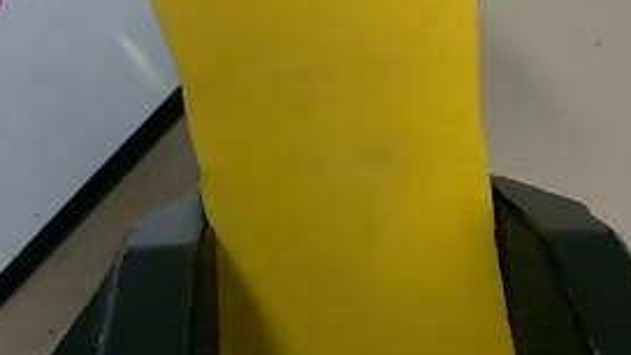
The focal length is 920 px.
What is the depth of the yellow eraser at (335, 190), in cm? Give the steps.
Physical size ≈ 2.8 cm
Edges: (205, 205), (489, 173)
Apparent size = √((489 − 205)² + (205 − 173)²) = 286 px
Depth = focal length × physical size ÷ apparent size = 920 × 2.8 ÷ 286 = 9.0 cm
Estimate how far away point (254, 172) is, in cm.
9.0
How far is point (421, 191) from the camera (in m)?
0.088
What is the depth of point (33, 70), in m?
0.221
